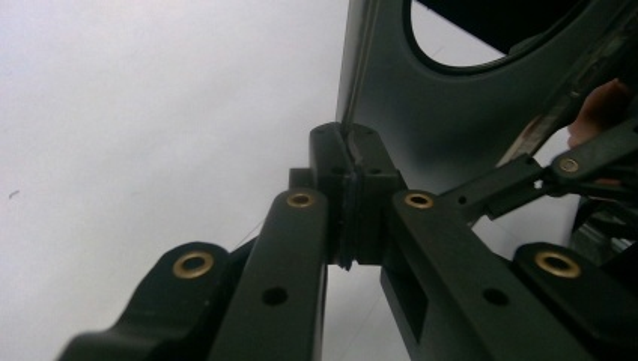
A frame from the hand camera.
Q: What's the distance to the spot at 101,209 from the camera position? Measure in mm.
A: 203 millimetres from the camera.
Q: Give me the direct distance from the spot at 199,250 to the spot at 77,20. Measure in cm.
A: Approximately 32 centimetres.
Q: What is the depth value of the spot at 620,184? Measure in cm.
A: The spot at 620,184 sits about 11 centimetres away.
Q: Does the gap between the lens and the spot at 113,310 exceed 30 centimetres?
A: No
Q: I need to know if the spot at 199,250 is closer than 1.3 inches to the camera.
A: No
